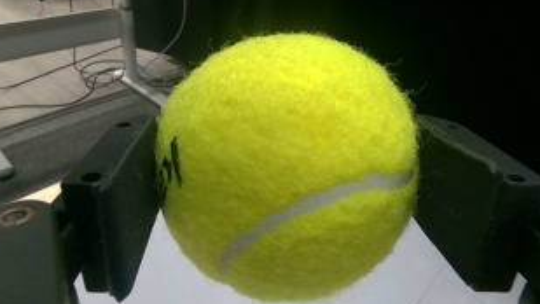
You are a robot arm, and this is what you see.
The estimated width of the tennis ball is 6.4 cm.
